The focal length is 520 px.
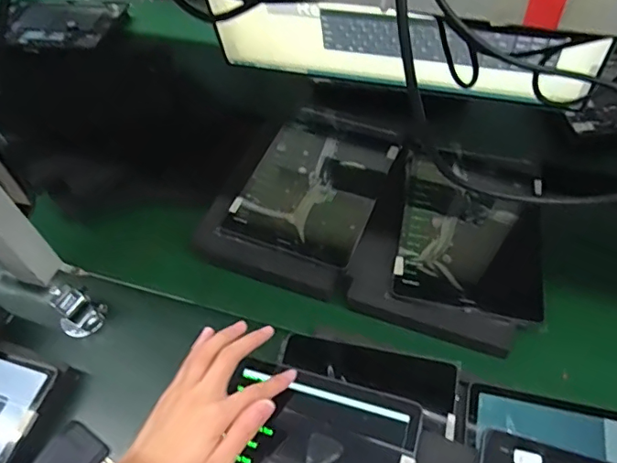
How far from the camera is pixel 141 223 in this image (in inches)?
29.22

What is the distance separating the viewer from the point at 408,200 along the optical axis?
63.7cm

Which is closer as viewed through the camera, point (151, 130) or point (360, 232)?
point (360, 232)

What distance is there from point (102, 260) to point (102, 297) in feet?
0.345

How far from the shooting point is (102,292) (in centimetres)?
62.5

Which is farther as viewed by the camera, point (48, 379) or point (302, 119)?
point (302, 119)

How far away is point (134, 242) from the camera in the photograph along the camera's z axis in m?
0.737

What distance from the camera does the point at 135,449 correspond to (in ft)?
1.208

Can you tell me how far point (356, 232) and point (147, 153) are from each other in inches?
12.83

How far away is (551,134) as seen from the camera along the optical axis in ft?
2.288

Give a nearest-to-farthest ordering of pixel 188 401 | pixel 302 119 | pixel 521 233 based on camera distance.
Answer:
pixel 188 401
pixel 521 233
pixel 302 119

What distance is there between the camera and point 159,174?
2.465 feet

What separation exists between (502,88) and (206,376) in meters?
0.510

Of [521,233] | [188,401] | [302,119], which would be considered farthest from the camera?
[302,119]

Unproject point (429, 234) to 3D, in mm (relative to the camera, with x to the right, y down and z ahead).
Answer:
(141, 4, 604)

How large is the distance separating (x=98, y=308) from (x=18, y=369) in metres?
0.100

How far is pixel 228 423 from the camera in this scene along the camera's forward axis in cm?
37.0

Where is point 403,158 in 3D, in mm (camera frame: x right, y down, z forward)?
(124, -95, 681)

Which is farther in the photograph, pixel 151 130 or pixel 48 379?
pixel 151 130

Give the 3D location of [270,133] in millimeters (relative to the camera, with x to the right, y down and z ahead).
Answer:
(-52, -134, 708)

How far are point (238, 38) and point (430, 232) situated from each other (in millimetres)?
356

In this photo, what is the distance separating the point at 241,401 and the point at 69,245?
1.314 ft

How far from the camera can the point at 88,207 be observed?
0.681m
